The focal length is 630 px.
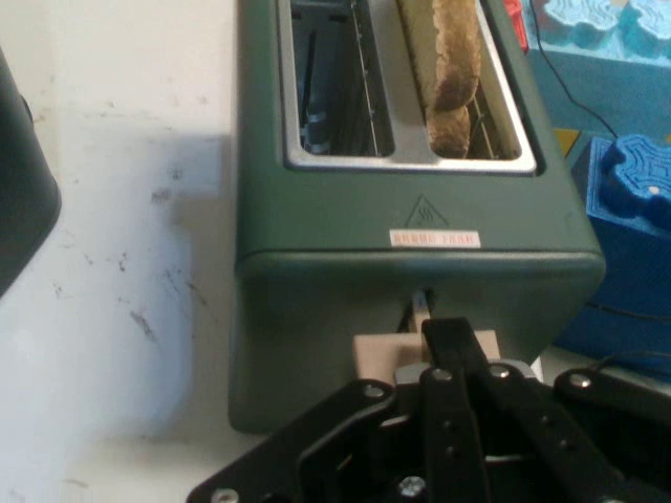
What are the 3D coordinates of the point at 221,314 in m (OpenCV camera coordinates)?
(-0.067, 0.038, 0.374)

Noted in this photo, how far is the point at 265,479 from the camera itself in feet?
0.35

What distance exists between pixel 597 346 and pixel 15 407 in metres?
0.98

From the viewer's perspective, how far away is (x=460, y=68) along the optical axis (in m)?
0.22

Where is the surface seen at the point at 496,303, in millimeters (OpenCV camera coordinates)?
(57, 19, 227)

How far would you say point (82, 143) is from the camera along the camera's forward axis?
43.3 centimetres

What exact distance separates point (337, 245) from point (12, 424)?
0.22 metres

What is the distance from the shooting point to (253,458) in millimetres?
113

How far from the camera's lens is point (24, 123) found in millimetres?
335

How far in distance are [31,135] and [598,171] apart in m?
0.79

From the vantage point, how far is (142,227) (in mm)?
401

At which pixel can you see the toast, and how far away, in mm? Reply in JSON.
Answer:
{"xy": [454, 74], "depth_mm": 224}

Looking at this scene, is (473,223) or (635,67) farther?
(635,67)

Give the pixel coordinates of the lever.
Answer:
[380, 352]

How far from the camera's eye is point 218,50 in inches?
20.01

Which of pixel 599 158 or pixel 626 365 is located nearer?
pixel 599 158

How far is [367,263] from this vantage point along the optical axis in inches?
7.99

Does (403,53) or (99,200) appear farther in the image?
(99,200)

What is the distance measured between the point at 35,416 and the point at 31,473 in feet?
0.09
